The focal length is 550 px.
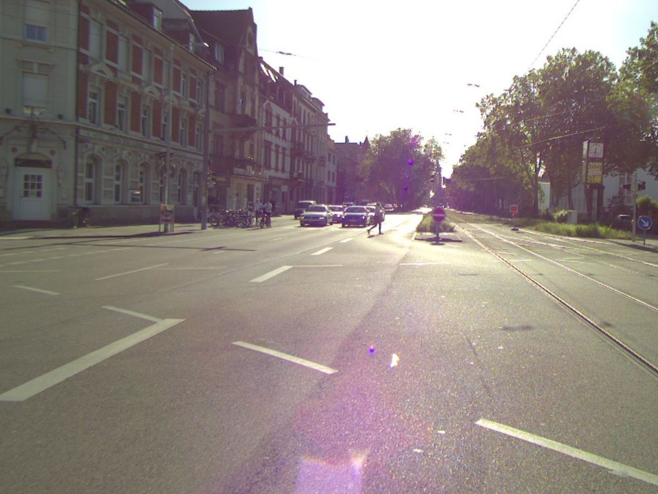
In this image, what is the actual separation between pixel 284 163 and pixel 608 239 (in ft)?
147

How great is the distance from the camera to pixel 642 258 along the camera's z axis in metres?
15.8

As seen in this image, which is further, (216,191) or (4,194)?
(216,191)

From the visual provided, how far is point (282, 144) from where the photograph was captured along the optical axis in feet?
207

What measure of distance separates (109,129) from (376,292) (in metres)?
25.3

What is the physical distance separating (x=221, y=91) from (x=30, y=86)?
20221 millimetres

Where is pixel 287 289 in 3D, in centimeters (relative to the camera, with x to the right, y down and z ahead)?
(-66, 66, 916)

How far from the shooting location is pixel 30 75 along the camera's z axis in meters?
26.8

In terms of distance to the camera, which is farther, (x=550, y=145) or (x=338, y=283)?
(x=550, y=145)

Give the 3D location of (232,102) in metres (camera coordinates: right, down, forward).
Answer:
(-8.02, -11.72, 46.84)

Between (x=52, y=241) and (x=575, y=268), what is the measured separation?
1689 cm

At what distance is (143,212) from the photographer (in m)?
34.3

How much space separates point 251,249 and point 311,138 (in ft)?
205

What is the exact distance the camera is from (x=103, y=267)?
12113 millimetres

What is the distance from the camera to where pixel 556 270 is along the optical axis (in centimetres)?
1236

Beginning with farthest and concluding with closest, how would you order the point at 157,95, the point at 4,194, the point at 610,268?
1. the point at 157,95
2. the point at 4,194
3. the point at 610,268

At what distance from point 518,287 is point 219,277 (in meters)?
5.54

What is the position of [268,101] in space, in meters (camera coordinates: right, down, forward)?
(-6.15, -14.62, 57.64)

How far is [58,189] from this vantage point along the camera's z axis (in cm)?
2755

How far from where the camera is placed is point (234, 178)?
1868 inches

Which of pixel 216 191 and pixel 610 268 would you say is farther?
pixel 216 191

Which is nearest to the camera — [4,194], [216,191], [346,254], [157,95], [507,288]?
[507,288]

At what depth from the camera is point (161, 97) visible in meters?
35.6
